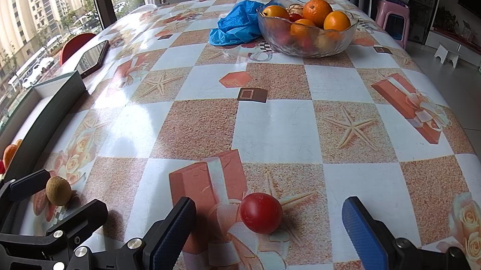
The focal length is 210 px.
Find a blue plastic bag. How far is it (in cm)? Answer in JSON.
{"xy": [238, 27], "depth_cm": 24.7}
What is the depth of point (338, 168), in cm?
13.6
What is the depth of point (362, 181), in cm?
12.9
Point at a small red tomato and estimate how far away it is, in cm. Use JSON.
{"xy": [261, 211], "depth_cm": 10.0}
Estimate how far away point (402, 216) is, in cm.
11.0
